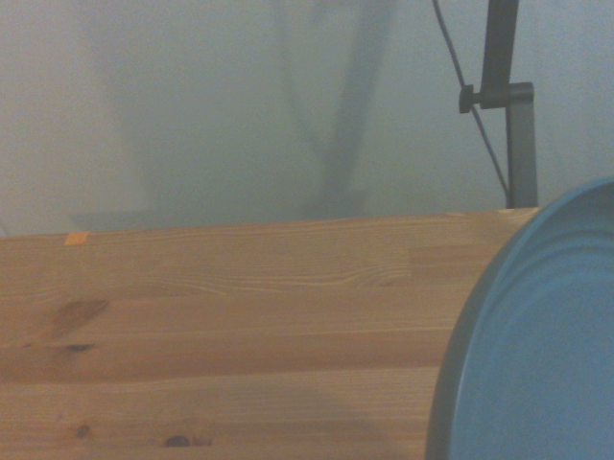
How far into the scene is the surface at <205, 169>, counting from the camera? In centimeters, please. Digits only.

91.1

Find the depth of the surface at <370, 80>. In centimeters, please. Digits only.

78.2

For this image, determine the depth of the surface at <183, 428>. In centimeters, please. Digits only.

45.1

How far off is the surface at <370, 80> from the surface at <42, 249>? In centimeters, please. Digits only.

46.0

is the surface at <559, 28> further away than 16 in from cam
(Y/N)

Y

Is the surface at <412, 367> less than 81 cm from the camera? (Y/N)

Y

